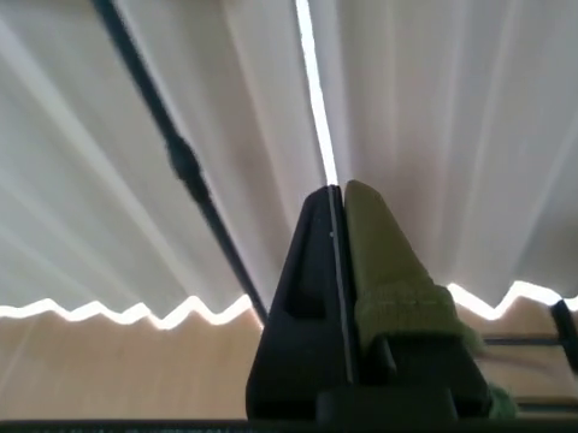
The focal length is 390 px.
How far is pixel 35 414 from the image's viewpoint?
1212 mm

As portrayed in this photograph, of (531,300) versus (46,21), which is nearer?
(46,21)

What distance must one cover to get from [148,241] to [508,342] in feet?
3.25

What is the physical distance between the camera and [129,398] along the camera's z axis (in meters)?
1.17

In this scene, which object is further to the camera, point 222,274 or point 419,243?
point 222,274

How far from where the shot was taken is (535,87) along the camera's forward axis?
1.832 feet

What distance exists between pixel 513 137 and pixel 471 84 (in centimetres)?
14.8

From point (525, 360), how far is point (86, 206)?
3.771 ft

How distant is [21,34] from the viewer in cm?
54.7

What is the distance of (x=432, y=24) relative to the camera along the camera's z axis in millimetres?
497

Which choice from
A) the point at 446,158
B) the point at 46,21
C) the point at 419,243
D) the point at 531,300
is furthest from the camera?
the point at 531,300

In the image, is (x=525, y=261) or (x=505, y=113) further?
(x=525, y=261)

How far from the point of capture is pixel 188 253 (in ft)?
3.25

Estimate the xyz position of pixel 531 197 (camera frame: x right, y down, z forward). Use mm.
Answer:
(460, -36, 714)

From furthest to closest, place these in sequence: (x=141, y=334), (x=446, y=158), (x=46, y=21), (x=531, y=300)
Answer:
(x=141, y=334), (x=531, y=300), (x=446, y=158), (x=46, y=21)

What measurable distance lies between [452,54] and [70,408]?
4.444ft

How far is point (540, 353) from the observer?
98.2cm

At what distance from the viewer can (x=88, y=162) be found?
79.7 centimetres

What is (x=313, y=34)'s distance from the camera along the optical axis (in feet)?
1.64

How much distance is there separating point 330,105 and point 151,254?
718 mm

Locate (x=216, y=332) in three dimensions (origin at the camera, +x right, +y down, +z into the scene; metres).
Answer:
(-0.225, 0.360, 1.232)

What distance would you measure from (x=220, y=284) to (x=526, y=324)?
2.833 feet

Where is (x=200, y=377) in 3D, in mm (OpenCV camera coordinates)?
(-257, 468, 1156)
